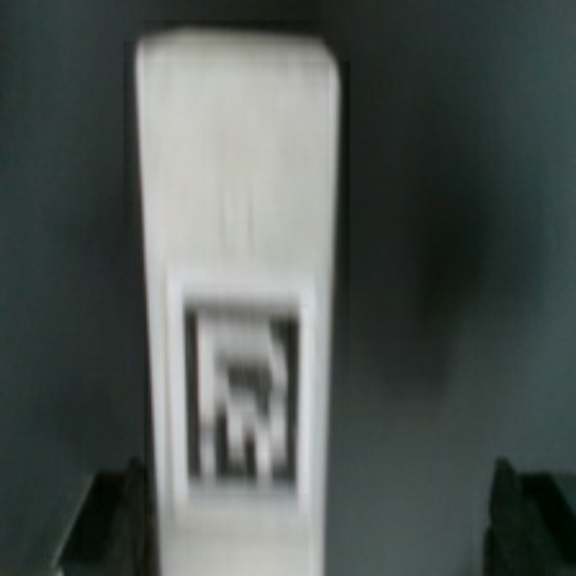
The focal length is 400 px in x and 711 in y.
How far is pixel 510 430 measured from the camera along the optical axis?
130 millimetres

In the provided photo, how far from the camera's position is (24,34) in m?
0.108

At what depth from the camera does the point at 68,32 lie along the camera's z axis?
10.8 cm

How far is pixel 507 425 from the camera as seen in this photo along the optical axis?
0.130 m

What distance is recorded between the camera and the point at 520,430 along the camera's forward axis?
0.426 feet

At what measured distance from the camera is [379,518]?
0.443 ft
